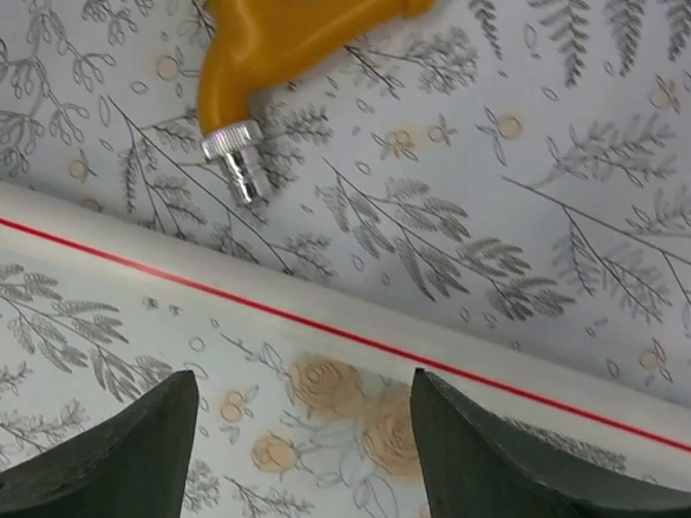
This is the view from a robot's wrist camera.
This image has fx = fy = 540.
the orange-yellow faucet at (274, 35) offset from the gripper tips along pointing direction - 11.4 centimeters
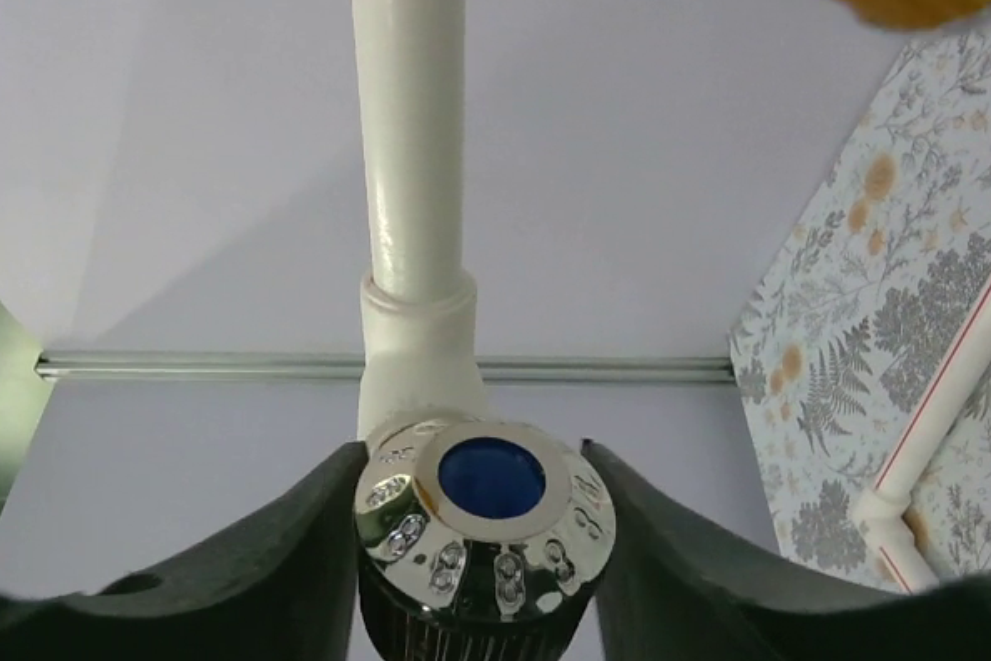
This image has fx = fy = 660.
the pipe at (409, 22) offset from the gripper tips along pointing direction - 6.4 centimeters
